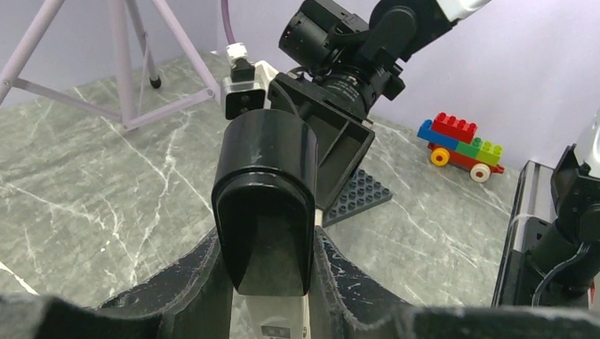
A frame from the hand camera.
| nearer of the point at (249, 71) and the point at (475, 17) | The point at (249, 71). |
| closest to lens, the point at (156, 54) or the point at (586, 188) | The point at (586, 188). |
| camera range to the point at (21, 176) | 452mm. |
| depth reading for the point at (295, 77) | 349mm. |
| distance the point at (21, 176) to the point at (295, 77) | 361mm. |
| distance camera to the point at (183, 222) | 433mm. |
